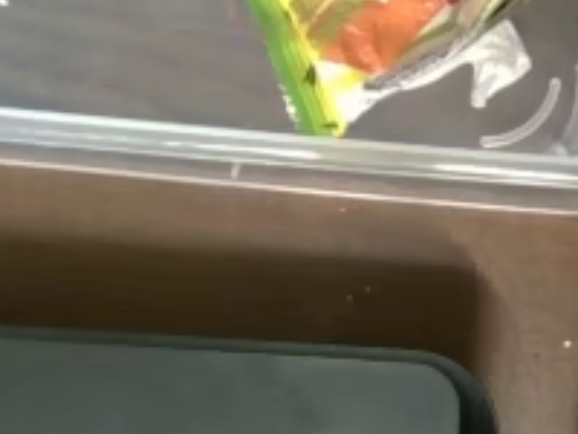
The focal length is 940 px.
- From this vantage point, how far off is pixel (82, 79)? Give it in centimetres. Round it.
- 31 cm from the camera.
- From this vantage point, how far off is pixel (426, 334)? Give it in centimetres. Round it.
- 30 cm from the camera.
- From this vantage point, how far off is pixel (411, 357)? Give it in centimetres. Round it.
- 29 cm from the camera.
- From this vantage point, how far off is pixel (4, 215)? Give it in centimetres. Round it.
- 32 cm from the camera.
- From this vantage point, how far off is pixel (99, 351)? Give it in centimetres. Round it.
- 31 cm from the camera.
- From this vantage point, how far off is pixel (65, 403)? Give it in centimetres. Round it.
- 31 cm from the camera.
